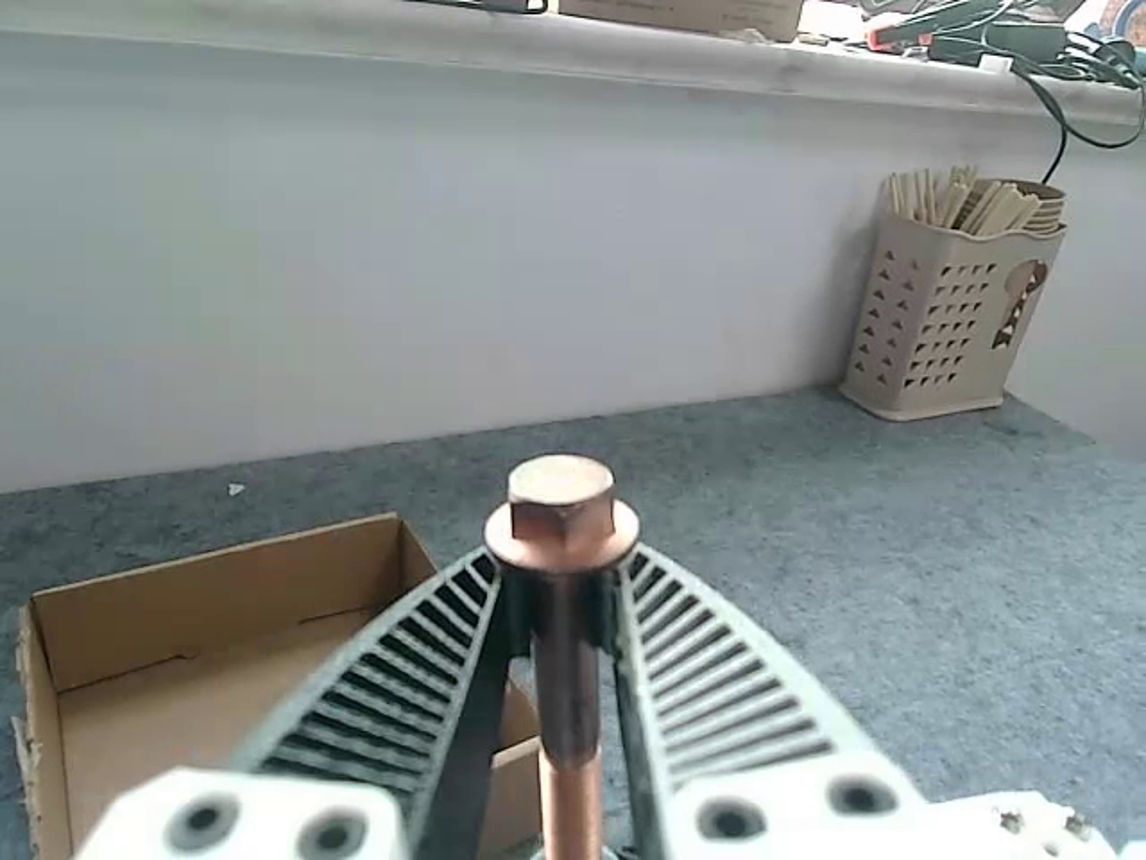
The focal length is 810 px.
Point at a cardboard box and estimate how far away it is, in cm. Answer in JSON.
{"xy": [149, 663], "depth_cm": 35.0}
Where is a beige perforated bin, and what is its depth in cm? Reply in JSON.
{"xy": [953, 296], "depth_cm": 60.3}
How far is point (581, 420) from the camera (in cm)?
60.5
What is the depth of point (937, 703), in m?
0.389
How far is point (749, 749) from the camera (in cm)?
8.3
